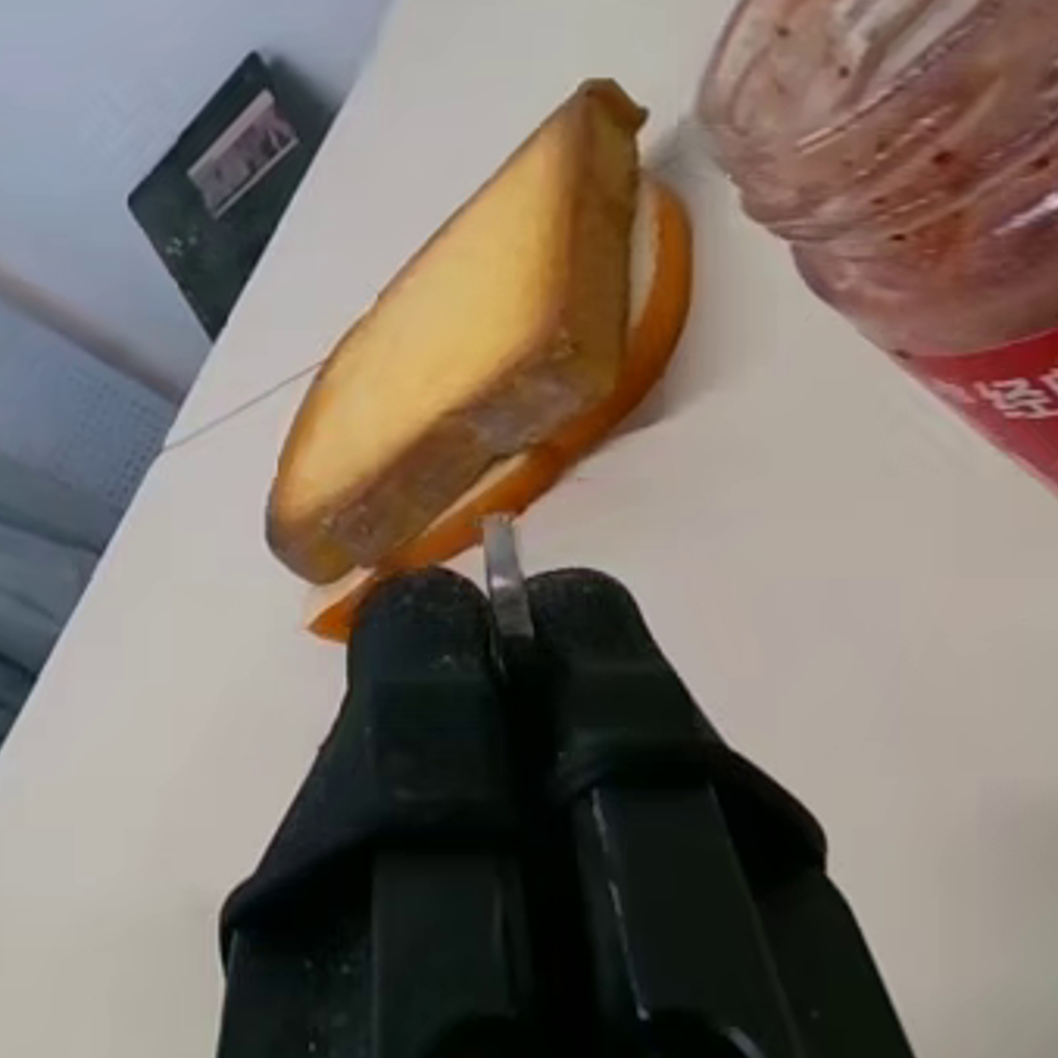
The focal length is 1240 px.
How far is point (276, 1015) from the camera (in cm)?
6.3
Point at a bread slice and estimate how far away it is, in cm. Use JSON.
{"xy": [485, 347], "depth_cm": 27.8}
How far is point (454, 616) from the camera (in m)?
0.087
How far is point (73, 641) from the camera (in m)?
0.599
